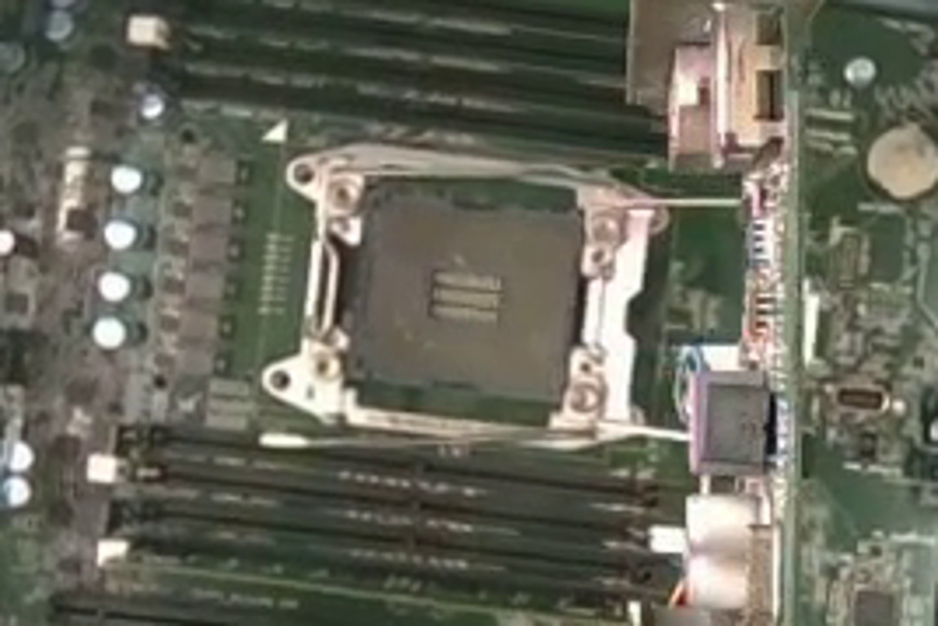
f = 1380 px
> Determine whether the CPU socket is narrower than 4.4 centimetres.
A: No
B: Yes
A
